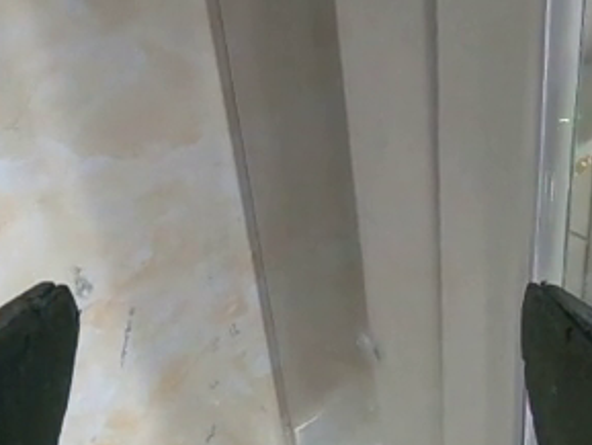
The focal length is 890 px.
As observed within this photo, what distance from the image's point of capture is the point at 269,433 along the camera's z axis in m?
0.301

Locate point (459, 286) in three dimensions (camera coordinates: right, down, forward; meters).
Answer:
(0.031, 0.012, 0.169)

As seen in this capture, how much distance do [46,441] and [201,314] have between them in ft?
0.419

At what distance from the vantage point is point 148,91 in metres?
0.218

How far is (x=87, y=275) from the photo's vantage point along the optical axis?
230 mm

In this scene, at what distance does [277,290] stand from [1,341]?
161mm

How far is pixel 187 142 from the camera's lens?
0.760 feet

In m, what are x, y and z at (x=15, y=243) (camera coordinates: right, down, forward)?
(-0.068, 0.005, 0.214)

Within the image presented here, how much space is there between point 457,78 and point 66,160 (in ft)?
0.353

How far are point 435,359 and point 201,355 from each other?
99 mm

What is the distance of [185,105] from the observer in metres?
0.226

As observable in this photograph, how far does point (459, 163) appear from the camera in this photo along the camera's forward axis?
153 millimetres

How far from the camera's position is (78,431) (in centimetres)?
25.2

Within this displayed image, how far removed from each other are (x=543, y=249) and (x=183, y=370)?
145 mm

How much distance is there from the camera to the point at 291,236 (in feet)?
0.879

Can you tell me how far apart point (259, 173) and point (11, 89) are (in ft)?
0.251

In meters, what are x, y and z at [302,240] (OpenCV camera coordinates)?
(0.002, 0.005, 0.271)

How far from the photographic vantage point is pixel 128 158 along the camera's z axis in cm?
22.3
